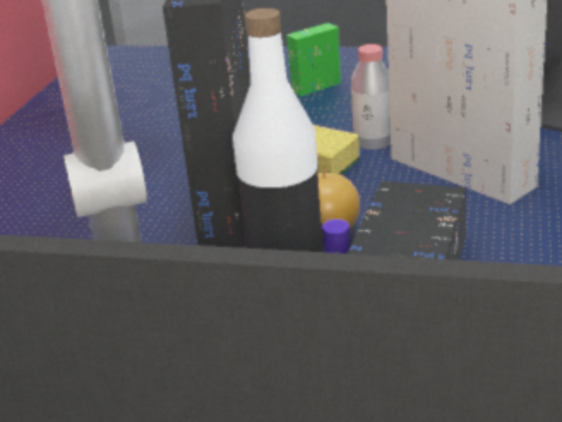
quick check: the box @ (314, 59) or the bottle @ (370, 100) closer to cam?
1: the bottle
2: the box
1
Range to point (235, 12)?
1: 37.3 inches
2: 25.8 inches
1
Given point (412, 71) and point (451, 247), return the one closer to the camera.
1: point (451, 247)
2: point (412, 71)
1
